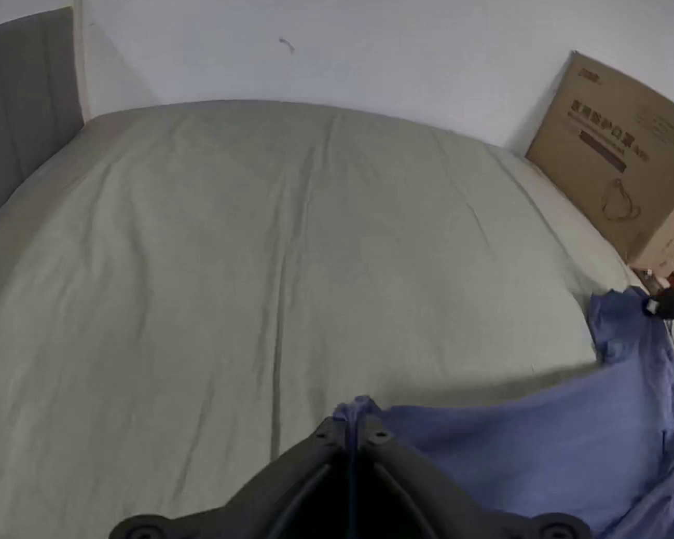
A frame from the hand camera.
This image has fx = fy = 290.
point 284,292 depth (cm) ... 27.7
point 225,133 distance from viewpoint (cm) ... 52.8
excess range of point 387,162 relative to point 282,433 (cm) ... 34.9
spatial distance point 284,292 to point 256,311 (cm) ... 3.4
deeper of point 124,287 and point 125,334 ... point 124,287
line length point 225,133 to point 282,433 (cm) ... 55.1
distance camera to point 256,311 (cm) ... 25.7
